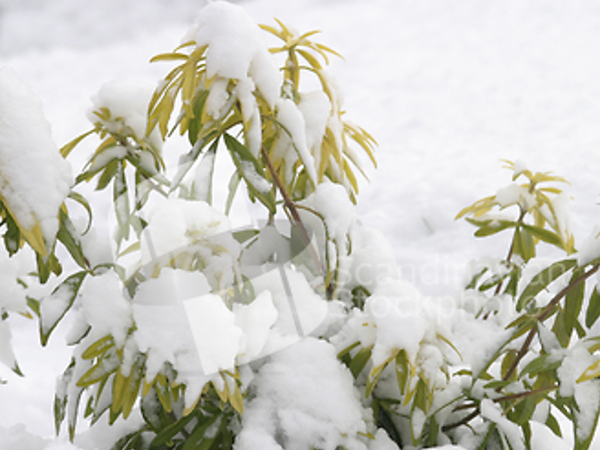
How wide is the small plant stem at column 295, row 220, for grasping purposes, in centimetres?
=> 0.8 centimetres
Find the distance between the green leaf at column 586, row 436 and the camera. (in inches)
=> 34.1 inches
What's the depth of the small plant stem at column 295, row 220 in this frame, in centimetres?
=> 95.6 centimetres
